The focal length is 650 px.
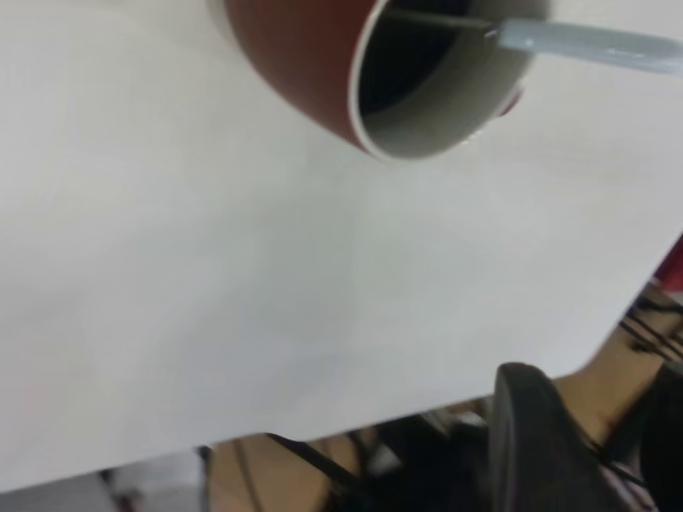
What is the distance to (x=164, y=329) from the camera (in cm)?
35.1

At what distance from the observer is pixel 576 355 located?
0.733 metres

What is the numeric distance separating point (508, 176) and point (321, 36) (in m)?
0.281

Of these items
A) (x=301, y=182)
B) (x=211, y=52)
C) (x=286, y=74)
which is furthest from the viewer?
(x=301, y=182)

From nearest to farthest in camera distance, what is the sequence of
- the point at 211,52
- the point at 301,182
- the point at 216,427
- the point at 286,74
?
the point at 286,74 < the point at 211,52 < the point at 301,182 < the point at 216,427

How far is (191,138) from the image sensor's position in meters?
0.288

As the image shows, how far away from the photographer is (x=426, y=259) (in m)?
0.451

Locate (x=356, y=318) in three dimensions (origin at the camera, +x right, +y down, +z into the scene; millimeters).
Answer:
(6, 38, 448)

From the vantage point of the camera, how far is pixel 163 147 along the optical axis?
0.283m

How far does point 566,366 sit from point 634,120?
332 millimetres

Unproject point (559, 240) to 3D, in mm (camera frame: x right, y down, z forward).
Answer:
(176, -19, 547)

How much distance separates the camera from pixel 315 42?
7.52 inches

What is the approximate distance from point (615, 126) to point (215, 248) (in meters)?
0.316

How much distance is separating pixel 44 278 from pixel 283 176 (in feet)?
0.394

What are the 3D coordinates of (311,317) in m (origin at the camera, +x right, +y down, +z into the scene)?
(-0.024, 0.034, 0.417)

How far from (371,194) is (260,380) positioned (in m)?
0.146

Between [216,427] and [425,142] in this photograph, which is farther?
[216,427]

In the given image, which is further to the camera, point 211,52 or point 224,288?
point 224,288

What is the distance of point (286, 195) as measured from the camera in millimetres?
340

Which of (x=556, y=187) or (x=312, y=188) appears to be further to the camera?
(x=556, y=187)

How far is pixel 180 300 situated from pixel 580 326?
1.573 ft

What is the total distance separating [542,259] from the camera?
0.549 metres

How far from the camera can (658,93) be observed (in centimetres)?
48.7
